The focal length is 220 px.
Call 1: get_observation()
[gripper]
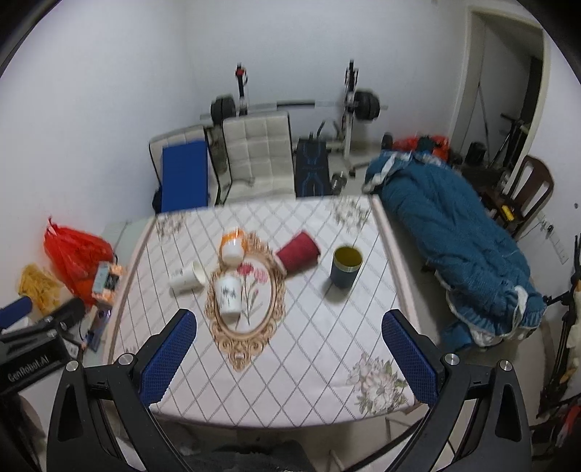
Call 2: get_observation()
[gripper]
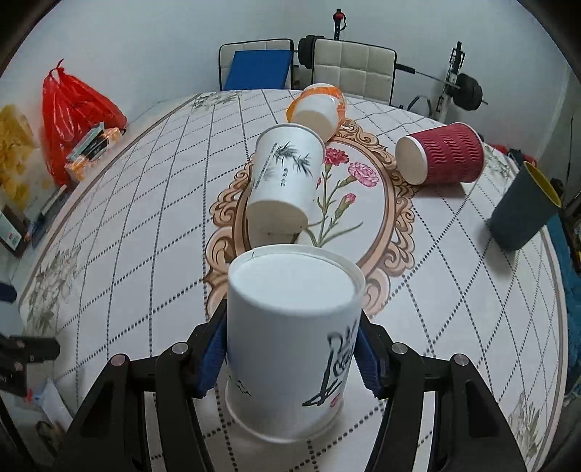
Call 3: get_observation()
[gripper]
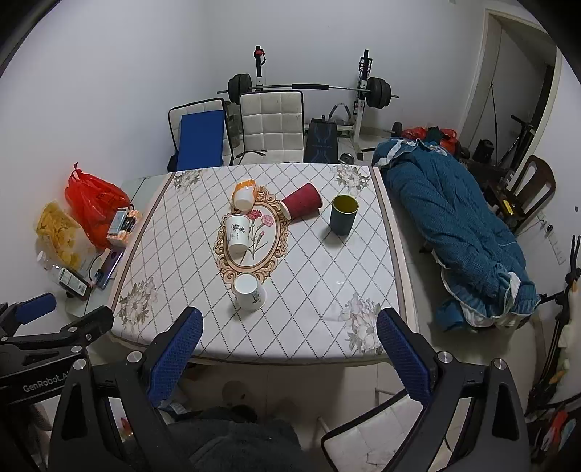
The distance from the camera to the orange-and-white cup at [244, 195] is 687 millimeters.
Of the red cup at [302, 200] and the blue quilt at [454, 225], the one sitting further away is the blue quilt.
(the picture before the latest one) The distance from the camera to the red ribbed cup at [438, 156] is 203 millimeters.
